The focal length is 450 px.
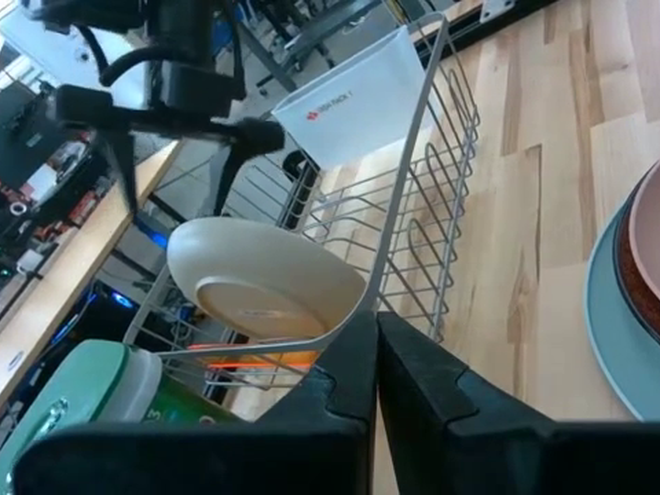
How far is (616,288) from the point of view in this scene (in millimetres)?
293

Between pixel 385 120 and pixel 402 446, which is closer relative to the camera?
pixel 402 446

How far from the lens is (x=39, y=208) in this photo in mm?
2657

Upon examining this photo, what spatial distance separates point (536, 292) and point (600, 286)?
0.05 meters

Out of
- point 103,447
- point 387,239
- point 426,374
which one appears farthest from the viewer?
point 387,239

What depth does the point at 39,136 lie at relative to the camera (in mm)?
2577

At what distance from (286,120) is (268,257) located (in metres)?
0.27

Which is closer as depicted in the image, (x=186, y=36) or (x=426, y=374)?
(x=426, y=374)

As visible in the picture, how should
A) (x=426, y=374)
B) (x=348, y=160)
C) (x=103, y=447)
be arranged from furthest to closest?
(x=348, y=160) → (x=426, y=374) → (x=103, y=447)

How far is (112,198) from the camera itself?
2.34 metres

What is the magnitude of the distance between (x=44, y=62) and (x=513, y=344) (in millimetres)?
4581

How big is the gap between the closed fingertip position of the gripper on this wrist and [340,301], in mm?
234

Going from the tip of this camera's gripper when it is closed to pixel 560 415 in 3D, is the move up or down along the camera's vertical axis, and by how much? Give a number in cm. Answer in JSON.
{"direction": "down", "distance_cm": 8.8}

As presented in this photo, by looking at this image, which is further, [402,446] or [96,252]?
[96,252]

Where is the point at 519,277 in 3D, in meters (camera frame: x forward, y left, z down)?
(0.366, -0.157, 0.025)

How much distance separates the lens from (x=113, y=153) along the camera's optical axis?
1.158 ft

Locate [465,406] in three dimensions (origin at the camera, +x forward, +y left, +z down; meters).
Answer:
(0.061, -0.019, 0.022)

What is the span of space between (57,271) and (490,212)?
2.17m

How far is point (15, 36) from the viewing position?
11.942 ft

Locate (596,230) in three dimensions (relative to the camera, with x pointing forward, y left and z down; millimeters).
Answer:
(345, -209, -13)

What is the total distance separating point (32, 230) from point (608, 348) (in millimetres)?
3091

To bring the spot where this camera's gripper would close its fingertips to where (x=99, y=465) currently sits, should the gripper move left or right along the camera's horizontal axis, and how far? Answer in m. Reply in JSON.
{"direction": "left", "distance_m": 0.030}

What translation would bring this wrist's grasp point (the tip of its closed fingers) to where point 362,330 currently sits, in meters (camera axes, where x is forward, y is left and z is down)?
(-0.019, 0.005, -0.003)

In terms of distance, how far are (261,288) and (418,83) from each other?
293mm

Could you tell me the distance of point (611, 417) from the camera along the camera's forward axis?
0.861 feet

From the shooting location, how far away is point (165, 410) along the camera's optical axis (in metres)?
0.31

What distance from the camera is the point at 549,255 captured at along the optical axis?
36.0 cm
